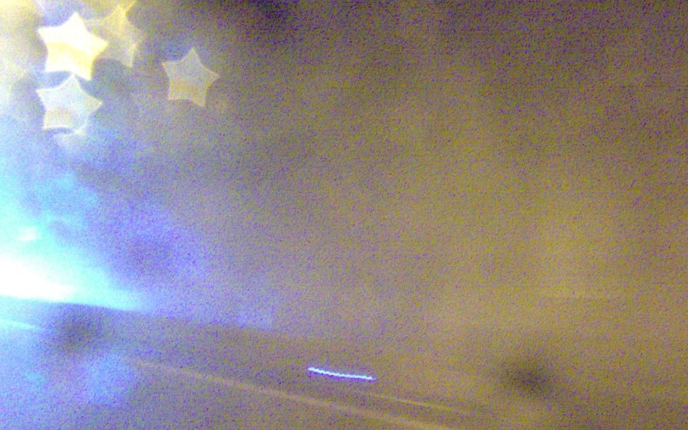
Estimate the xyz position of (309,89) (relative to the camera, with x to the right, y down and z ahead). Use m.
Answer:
(-0.40, -1.48, 9.09)

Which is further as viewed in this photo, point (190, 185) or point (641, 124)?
point (190, 185)

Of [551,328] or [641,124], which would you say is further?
[551,328]

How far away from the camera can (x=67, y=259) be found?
14.4m

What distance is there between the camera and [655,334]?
19.4ft

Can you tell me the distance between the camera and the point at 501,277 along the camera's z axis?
23.4 ft

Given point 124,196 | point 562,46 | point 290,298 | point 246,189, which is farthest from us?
point 124,196

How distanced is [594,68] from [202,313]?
6564 mm

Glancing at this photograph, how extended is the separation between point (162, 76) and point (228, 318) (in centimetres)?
378

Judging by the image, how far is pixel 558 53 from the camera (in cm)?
662

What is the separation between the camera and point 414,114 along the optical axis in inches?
315

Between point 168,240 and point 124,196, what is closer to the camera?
point 168,240

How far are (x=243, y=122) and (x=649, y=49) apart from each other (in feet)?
18.6

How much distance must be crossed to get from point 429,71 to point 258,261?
3.61m

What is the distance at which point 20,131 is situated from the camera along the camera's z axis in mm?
15890

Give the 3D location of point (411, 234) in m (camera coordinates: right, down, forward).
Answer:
(0.74, 0.21, 7.98)

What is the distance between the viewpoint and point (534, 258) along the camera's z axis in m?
6.85

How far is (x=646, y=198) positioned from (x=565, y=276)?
101cm

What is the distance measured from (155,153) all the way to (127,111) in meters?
1.00

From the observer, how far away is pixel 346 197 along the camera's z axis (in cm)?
880

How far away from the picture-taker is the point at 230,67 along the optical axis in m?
10.1

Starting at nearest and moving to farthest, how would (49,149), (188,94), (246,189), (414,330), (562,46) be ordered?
(562,46), (414,330), (246,189), (188,94), (49,149)

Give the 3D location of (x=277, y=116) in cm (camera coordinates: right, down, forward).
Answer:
(-83, -122, 962)
